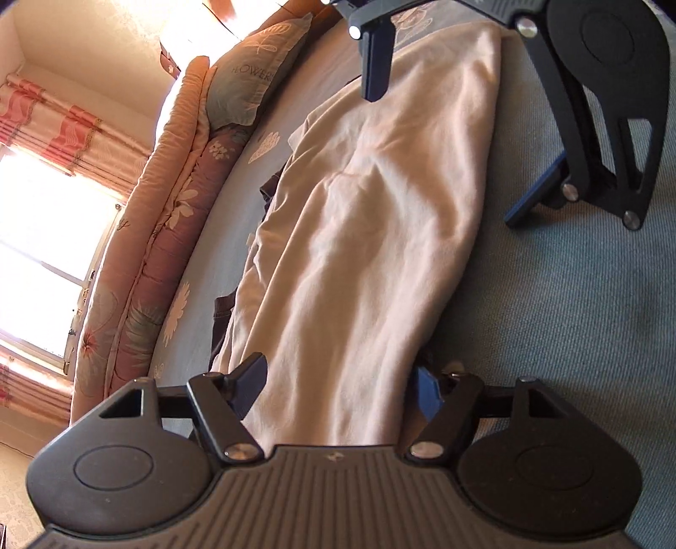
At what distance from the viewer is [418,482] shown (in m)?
0.051

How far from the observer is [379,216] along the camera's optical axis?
0.201m

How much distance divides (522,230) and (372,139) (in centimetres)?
15.3

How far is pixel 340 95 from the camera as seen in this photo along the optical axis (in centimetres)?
29.3

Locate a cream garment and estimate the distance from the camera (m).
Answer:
(372, 236), 0.200 m

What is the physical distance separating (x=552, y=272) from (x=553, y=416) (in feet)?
0.216

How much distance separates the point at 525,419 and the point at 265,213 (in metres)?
0.388

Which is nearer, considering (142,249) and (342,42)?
(342,42)

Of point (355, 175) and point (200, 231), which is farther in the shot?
point (200, 231)

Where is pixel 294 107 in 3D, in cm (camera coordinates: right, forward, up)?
(-7.8, 53.4, 34.2)

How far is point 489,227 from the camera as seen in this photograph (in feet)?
0.471

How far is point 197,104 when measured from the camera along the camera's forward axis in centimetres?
73.6

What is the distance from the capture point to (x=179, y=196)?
746mm

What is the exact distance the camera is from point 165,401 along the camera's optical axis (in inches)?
3.43

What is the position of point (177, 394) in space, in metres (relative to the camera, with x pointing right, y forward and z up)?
(-0.052, 0.090, -0.036)

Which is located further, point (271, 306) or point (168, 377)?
point (168, 377)

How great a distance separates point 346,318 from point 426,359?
0.069 meters

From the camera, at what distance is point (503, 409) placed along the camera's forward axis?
0.087m
